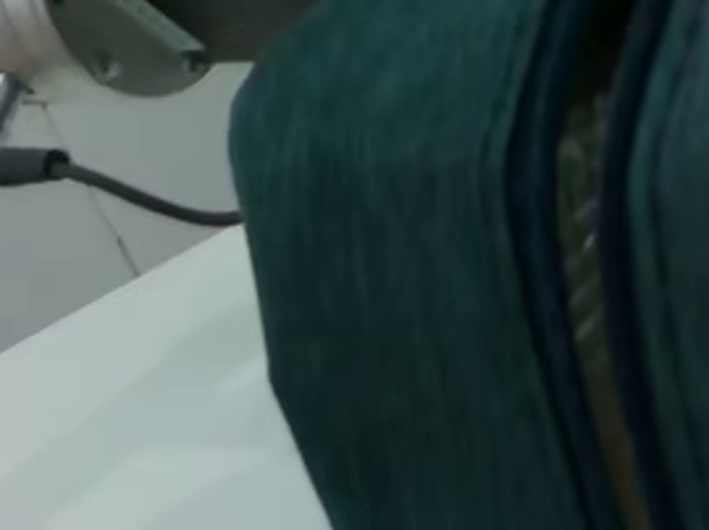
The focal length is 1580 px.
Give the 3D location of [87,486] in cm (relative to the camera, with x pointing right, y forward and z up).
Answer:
(-9.3, 54.9, -7.7)

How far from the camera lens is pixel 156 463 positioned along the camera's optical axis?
539 millimetres

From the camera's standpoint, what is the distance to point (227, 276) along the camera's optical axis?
66.8cm

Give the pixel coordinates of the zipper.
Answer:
(628,473)

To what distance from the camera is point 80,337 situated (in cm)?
68.3

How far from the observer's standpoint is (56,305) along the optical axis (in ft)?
4.673

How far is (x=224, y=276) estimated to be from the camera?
0.669 meters

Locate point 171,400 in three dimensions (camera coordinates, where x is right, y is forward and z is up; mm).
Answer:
(-67, 580, -50)

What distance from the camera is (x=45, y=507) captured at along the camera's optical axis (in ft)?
1.803

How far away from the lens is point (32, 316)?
4.670 ft

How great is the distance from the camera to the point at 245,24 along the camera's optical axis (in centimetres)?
34.4
